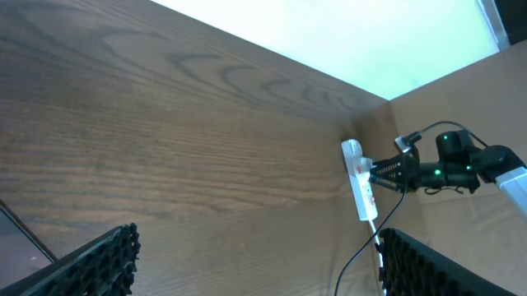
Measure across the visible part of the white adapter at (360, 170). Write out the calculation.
Actual size ≈ 20.7 cm
Opposite edges: (352, 139), (373, 219)
Apparent size = sqrt((373 - 352)^2 + (219 - 139)^2) = 83 px
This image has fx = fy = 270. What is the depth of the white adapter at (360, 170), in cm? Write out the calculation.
Depth = focal length * actual size / apparent size = 270 * 20.7 / 83 = 67.3 cm
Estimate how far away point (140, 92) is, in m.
0.38
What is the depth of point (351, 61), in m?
0.74
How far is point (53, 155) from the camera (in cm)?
28.9
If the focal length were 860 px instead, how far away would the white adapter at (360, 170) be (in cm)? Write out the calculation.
Depth = focal length * actual size / apparent size = 860 * 20.7 / 83 = 214.5 cm
